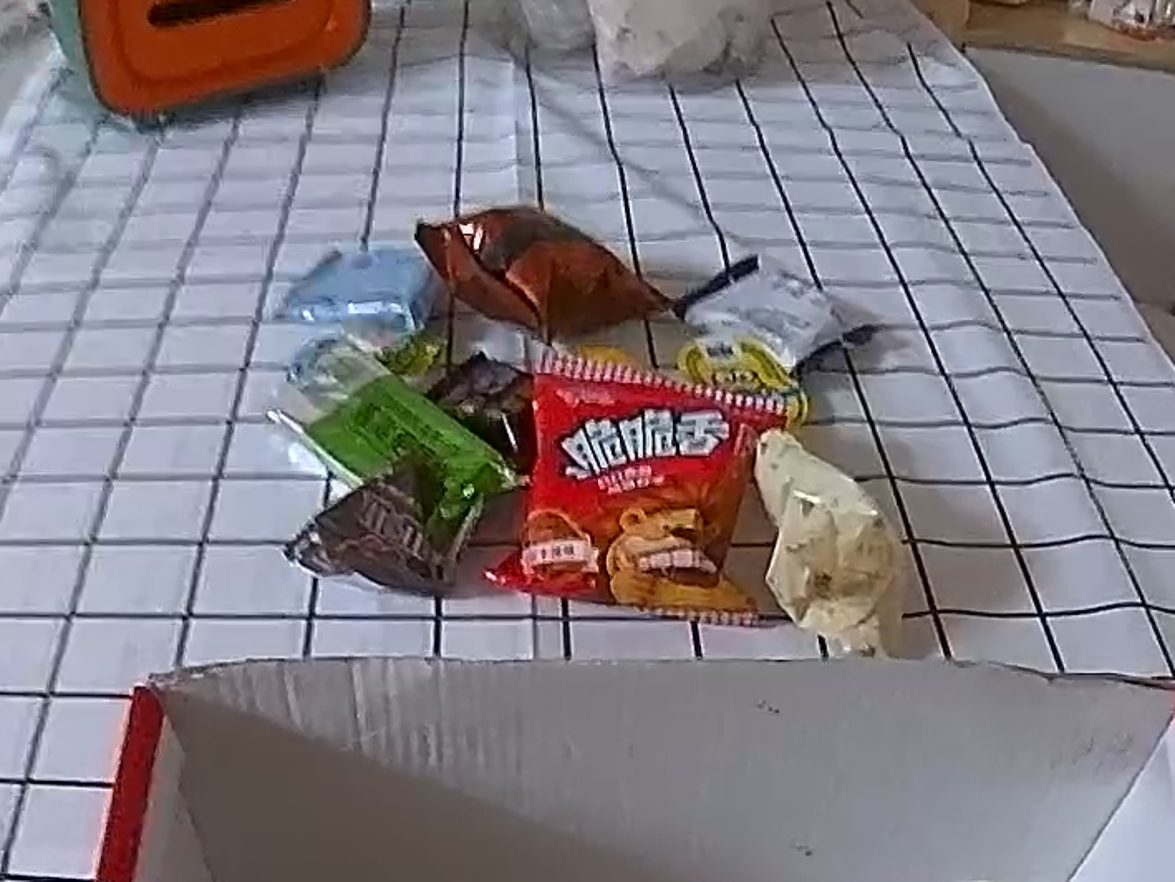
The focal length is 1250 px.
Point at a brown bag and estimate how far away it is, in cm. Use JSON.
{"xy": [531, 262], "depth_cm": 52.6}
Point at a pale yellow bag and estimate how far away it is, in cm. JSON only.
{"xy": [822, 546], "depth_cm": 42.4}
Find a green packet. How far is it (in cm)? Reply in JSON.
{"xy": [386, 433], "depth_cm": 49.2}
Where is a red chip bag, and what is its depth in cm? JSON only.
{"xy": [638, 491], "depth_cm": 45.0}
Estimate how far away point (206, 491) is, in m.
0.503
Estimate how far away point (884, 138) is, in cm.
74.3
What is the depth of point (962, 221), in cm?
67.4
